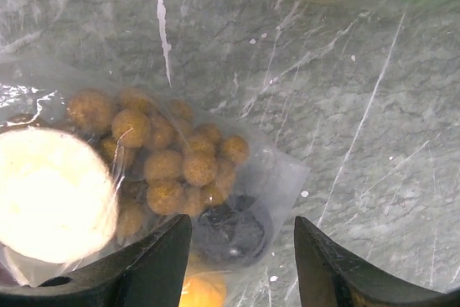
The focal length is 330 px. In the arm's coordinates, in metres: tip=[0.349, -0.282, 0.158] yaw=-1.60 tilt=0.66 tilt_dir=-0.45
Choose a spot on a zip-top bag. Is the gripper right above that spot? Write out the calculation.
Zip-top bag: pixel (281, 168)
Spot straight below the gripper: (226, 183)
Error right in the image ≈ 0.066 m
Error up in the image ≈ -0.012 m (as if seen from straight overhead; perspective puts the point's pixel above the landing spot)
Image right, in the arm's axes = (cos(yaw), sin(yaw)) = (cos(-1.60), sin(-1.60)) = (-0.029, -1.000)
Image up, in the arm's axes = (-sin(yaw), cos(yaw)) = (1.000, -0.029)
Move = error right · image right + error up · image up = 0.066 · (-0.029, -1.000) + (-0.012) · (1.000, -0.029) = (-0.014, -0.066) m
New position = tip + move = (0.349, -0.282) + (-0.014, -0.066) = (0.335, -0.348) m
Distance to move = √((-0.014)² + (-0.066)²) = 0.067 m
Lined up (within 0.02 m)? 0.067 ≥ 0.02, so no
